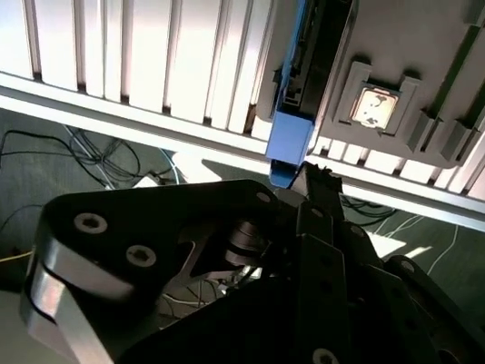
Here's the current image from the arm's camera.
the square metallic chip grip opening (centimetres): 3.4
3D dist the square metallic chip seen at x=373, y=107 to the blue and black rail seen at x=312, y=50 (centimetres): 16.3
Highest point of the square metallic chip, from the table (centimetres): 2.0
